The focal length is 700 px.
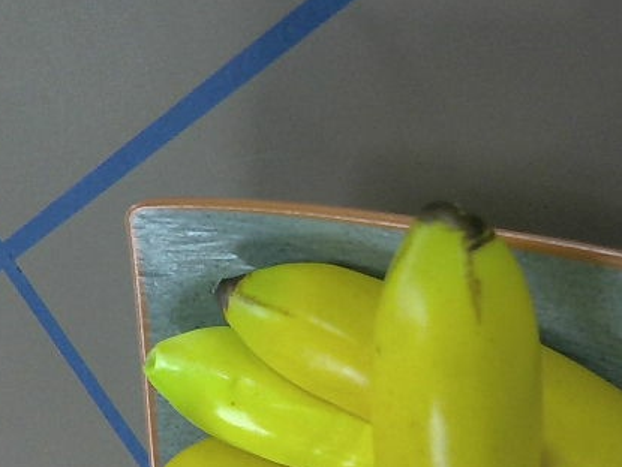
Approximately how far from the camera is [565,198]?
0.232 metres

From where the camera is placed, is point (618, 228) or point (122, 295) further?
point (122, 295)

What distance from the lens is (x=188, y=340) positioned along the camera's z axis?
222mm

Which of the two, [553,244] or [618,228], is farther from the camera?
[618,228]

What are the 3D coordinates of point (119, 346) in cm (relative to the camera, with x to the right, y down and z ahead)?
(-9.2, 5.5, 34.1)

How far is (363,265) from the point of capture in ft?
0.680

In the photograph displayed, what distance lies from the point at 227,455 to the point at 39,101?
180 mm

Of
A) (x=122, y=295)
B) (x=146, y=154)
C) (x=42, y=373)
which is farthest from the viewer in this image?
(x=42, y=373)

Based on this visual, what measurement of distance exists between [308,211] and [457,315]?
0.076 meters

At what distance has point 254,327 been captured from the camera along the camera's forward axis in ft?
0.670

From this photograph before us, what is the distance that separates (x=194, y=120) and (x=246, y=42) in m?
0.040

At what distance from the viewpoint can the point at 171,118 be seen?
28.5 centimetres

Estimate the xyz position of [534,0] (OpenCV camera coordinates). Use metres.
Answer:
(0.071, -0.074, 0.216)

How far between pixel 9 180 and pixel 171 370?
0.163 m

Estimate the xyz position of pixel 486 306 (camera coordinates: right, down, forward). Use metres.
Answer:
(0.035, 0.015, 0.139)

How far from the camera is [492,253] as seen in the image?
14.0 cm

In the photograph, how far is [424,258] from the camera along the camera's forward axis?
14.3 cm

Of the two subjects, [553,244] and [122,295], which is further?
[122,295]

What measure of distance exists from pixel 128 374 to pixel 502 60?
0.760ft

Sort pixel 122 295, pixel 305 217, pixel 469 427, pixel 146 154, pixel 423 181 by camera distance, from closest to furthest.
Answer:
1. pixel 469 427
2. pixel 305 217
3. pixel 423 181
4. pixel 146 154
5. pixel 122 295

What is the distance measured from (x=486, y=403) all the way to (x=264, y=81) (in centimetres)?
16.2

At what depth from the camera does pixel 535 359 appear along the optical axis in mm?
146

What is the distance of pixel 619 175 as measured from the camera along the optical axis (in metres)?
0.223
